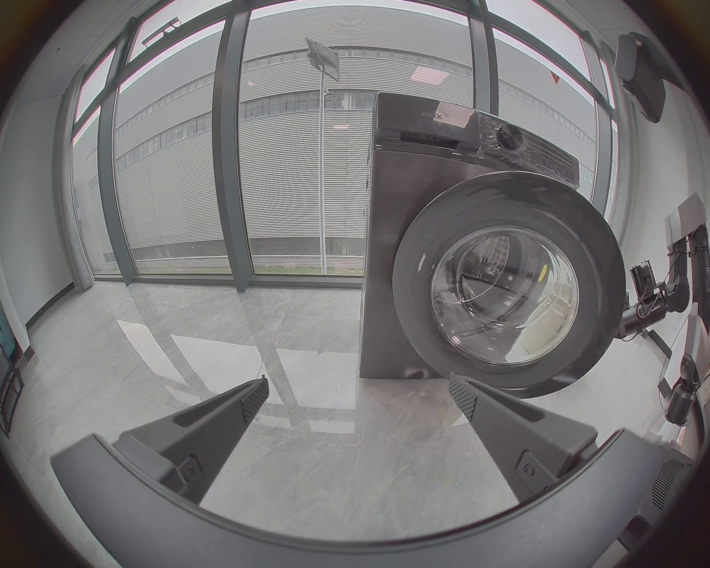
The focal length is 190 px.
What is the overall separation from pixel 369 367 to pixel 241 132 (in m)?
1.41

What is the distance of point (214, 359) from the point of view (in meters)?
0.70

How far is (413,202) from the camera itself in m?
0.38

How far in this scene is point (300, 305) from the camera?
3.580 ft

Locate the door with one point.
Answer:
(510, 281)

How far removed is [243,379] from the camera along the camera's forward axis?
64.0 centimetres

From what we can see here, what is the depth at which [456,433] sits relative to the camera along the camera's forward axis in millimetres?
480

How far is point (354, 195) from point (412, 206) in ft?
2.53

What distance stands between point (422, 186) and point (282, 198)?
0.96 m

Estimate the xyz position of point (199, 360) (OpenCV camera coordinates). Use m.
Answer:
(-0.693, 0.342, 0.677)

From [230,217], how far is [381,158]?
1035 millimetres

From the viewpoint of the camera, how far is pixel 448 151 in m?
0.32

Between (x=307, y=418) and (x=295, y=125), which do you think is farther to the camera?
(x=295, y=125)

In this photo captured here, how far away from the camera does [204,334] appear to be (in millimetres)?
820

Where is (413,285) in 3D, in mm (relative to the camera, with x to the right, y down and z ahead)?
(136, 4, 437)

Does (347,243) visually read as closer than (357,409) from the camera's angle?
No

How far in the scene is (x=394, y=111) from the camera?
0.28 m

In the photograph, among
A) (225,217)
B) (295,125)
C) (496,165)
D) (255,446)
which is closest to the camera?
(496,165)
